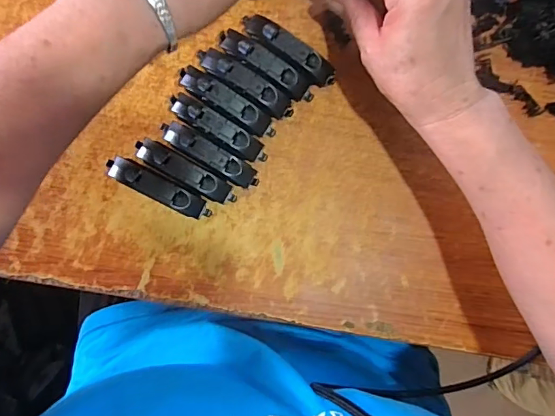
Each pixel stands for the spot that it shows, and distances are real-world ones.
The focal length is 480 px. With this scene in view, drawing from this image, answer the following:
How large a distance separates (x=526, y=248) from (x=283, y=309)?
0.18 m

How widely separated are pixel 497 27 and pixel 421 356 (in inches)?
12.45

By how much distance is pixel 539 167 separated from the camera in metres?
0.31

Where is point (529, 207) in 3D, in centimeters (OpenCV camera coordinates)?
(15.8, -0.1, 29.8)

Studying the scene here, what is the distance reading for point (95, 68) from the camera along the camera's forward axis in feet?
0.87

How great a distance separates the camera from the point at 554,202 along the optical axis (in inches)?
11.83

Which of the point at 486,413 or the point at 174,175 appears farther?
the point at 486,413

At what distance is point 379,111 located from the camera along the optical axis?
379 mm

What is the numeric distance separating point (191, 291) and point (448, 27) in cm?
25.7

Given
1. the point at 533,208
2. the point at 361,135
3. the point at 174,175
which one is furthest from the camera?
the point at 361,135

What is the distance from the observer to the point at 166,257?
1.203 ft

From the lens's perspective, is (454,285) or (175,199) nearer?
(175,199)

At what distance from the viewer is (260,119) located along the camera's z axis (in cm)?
35.9

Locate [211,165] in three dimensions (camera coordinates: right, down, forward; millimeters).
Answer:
(-48, -32, 352)

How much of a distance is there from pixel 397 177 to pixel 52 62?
0.26 meters

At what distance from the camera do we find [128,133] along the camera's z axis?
0.36 m

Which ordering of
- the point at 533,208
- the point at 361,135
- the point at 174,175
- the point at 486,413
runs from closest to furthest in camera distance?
1. the point at 533,208
2. the point at 174,175
3. the point at 361,135
4. the point at 486,413

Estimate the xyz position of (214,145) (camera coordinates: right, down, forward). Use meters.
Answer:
(-0.046, -0.046, 0.350)

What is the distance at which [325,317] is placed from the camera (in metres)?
0.38

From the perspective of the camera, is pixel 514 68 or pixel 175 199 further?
pixel 514 68

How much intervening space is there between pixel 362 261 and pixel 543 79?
21.5 cm

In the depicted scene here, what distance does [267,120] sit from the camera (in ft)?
1.19
